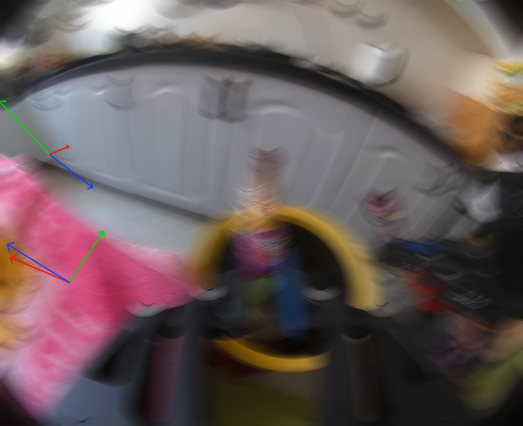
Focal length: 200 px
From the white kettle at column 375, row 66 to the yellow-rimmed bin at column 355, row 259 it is eighty-four centimetres.
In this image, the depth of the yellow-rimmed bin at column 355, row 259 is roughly thirty-one centimetres.
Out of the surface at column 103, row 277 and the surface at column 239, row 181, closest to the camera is the surface at column 103, row 277.
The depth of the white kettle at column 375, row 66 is sixty-one centimetres.
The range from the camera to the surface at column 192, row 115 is fifty-seven centimetres.
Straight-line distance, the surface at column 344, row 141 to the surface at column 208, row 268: fifty-one centimetres.
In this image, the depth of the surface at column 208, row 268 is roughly twenty-five centimetres.
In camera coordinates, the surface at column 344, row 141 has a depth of fifty-four centimetres.
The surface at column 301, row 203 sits seventy-three centimetres from the camera.
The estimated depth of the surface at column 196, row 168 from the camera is seventy centimetres.
